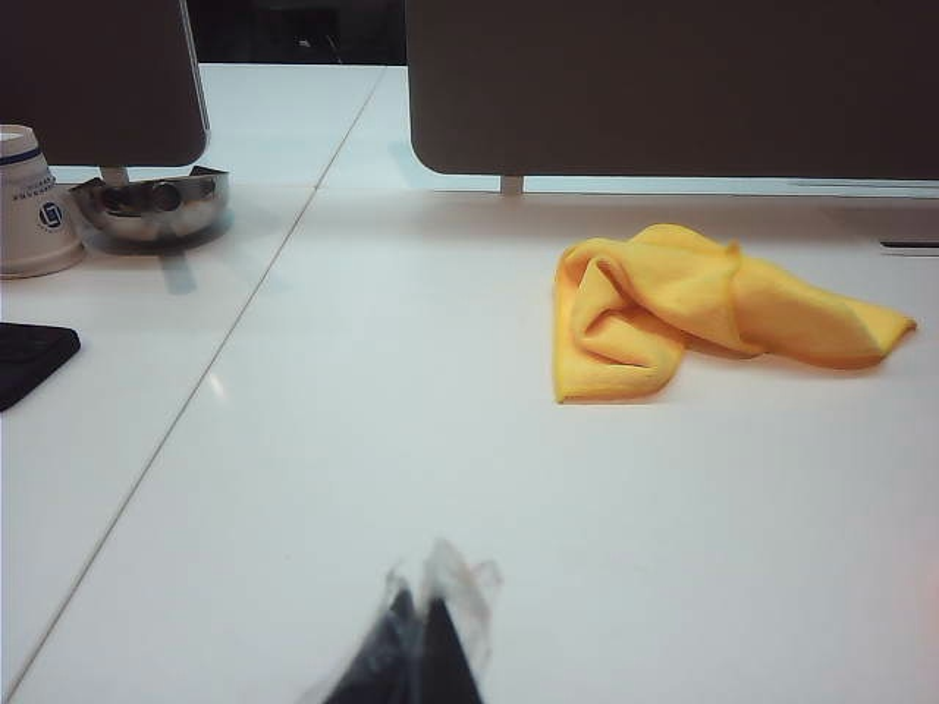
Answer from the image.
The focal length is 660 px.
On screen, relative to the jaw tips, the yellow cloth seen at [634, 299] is higher.
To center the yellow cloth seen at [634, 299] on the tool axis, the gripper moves 10.7 cm to the right and 10.4 cm down.
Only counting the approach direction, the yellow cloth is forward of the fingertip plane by 34.1 cm.
